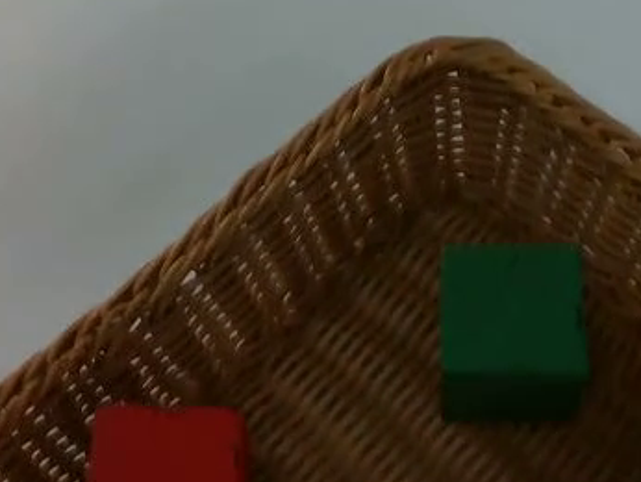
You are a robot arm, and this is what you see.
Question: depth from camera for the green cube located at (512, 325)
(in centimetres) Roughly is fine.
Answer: 38 centimetres

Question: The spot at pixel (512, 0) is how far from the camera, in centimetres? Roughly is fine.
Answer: 53 centimetres

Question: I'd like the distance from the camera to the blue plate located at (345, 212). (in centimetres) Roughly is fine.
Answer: Can't see any blue plate

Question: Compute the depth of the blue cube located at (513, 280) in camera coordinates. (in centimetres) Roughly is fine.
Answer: Not in this picture

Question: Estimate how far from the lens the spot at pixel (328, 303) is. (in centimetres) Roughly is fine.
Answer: 45 centimetres

